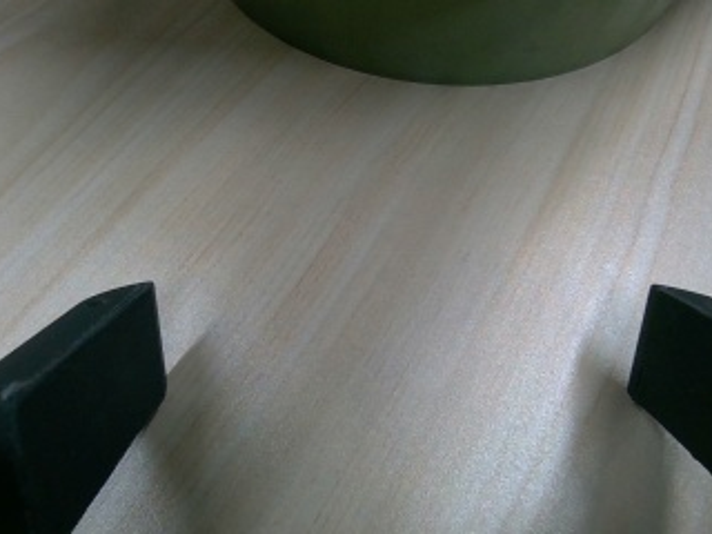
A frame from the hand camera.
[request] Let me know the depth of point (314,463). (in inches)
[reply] ~3.6 inches.
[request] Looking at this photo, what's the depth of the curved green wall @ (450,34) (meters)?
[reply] ~0.120 meters.
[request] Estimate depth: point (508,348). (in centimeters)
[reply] ~10.2 centimeters.
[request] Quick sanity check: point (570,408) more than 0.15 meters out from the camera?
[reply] No.
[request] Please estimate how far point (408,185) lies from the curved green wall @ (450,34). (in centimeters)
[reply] ~3.9 centimeters.
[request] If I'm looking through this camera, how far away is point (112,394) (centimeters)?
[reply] ~6.9 centimeters.
